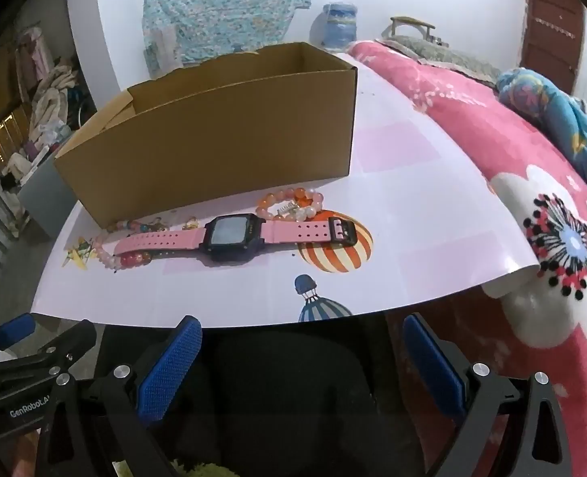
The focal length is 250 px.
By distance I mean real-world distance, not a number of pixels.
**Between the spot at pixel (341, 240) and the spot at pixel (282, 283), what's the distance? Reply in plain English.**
About 5.4 centimeters.

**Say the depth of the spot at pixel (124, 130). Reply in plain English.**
It's 14.6 centimeters away.

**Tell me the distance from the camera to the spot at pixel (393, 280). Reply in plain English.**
Roughly 16.0 centimeters from the viewpoint.

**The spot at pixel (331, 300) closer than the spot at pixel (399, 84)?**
yes

